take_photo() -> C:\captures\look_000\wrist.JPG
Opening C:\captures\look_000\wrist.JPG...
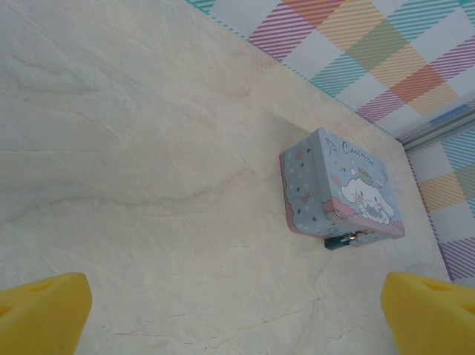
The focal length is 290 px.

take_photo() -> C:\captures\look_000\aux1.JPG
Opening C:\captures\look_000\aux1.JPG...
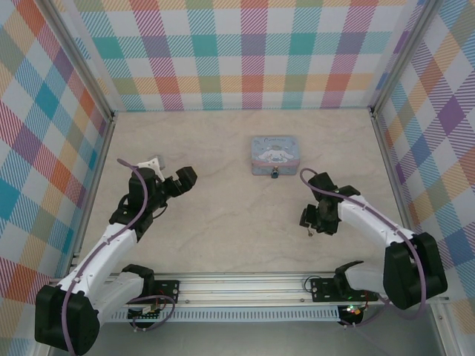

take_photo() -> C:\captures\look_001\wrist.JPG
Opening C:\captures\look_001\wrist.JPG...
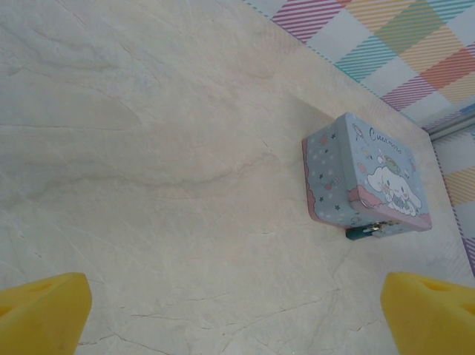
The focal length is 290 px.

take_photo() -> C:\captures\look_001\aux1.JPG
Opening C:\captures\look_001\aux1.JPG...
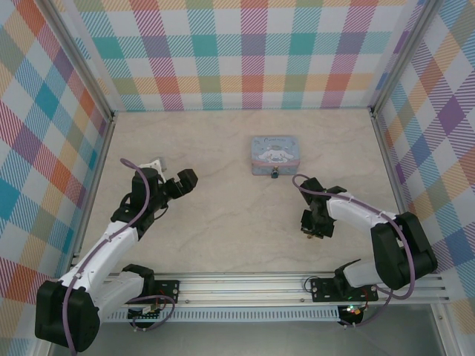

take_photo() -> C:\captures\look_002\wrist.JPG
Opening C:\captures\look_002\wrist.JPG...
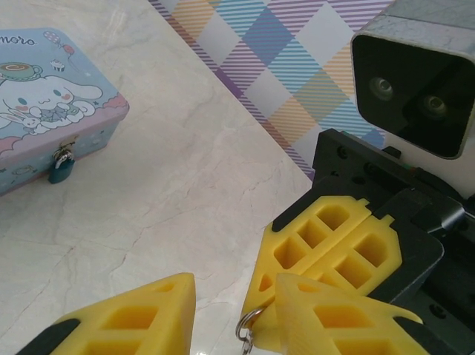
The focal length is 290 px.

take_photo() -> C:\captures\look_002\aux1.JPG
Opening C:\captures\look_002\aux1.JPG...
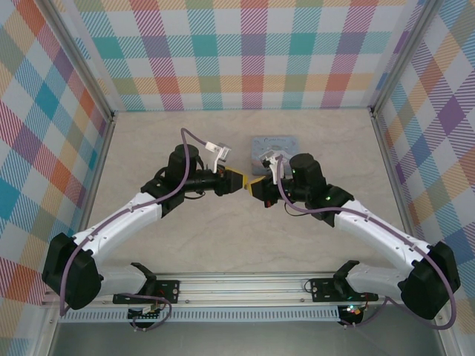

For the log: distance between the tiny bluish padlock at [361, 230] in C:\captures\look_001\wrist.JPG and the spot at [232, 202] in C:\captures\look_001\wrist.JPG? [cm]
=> 19.6
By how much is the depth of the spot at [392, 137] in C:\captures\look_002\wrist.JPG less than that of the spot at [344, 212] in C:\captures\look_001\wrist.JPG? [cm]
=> 20.0
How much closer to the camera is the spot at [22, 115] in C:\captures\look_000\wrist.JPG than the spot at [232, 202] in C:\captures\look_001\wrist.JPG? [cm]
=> 6.8
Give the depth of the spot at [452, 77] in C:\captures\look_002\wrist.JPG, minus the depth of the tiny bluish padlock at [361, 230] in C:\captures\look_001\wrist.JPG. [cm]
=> -30.7
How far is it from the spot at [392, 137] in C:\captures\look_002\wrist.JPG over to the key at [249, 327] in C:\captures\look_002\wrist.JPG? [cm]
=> 10.9
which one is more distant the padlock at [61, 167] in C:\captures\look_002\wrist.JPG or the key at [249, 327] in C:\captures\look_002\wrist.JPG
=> padlock
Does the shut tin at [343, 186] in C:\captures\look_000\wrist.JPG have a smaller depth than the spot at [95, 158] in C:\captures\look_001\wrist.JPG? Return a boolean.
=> False
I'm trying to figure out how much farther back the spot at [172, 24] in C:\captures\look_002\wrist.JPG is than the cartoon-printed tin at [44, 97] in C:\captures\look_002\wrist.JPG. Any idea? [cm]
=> 44.7
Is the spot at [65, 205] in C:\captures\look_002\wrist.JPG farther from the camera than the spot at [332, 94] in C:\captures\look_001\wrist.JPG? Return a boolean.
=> False
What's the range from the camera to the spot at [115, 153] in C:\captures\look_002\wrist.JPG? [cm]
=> 38.6
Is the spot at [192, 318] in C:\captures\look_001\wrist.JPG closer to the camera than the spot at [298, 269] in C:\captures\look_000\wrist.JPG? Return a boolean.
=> True
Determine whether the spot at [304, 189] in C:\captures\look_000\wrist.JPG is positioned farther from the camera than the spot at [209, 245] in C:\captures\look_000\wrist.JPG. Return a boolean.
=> True
